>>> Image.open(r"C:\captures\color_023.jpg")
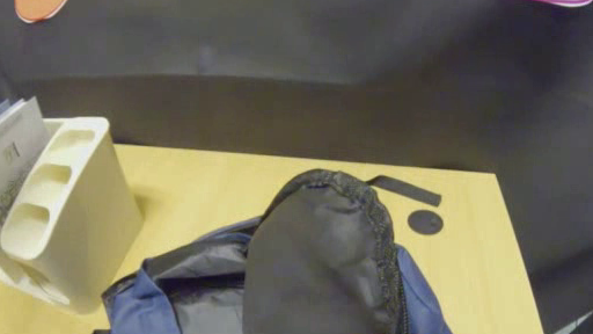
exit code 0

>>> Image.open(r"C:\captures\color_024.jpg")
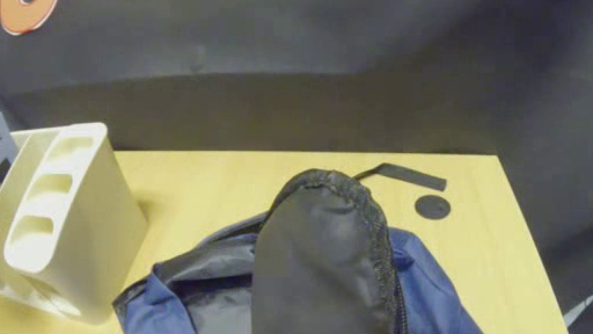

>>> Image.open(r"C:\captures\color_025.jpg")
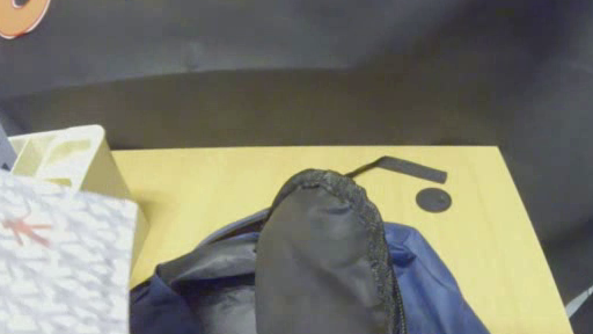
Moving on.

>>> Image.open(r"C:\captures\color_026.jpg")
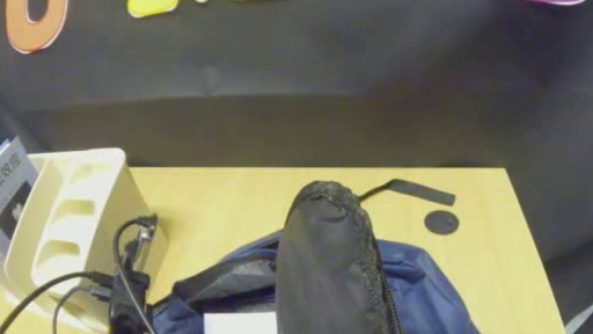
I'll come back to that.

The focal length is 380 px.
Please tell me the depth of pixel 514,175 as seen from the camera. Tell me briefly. Depth: 62 cm.
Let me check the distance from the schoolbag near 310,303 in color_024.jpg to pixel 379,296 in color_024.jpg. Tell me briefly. My estimate is 4 cm.
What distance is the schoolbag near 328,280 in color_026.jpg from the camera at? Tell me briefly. It's roughly 17 cm from the lens.
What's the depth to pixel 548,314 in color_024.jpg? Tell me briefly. Close to 38 cm.
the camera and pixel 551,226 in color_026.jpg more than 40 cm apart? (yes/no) yes
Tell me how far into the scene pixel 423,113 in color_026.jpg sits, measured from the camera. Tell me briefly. That's 59 cm.
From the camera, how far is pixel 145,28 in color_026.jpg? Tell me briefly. 63 cm.
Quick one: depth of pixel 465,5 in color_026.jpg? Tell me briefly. 45 cm from the camera.
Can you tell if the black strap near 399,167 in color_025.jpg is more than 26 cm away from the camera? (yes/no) yes
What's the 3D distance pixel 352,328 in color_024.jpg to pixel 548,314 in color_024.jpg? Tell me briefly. Somewhere around 40 cm.
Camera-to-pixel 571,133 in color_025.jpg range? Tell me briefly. It's 52 cm away.
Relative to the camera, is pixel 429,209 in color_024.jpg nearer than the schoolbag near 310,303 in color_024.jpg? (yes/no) no
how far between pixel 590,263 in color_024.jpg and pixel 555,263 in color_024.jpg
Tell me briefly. They're about 8 cm apart.
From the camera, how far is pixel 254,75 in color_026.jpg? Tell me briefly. Close to 62 cm.
